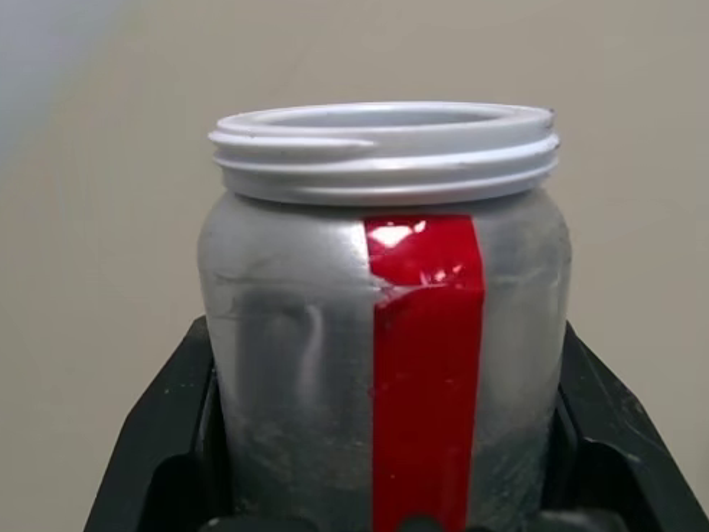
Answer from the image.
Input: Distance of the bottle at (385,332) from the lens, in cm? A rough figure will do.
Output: 7 cm
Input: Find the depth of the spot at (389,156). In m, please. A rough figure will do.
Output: 0.07 m
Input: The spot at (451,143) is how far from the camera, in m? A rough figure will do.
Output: 0.07 m
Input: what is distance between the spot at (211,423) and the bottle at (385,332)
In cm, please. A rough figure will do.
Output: 3 cm
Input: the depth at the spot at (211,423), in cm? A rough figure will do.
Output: 8 cm
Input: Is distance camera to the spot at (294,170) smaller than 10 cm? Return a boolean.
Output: true
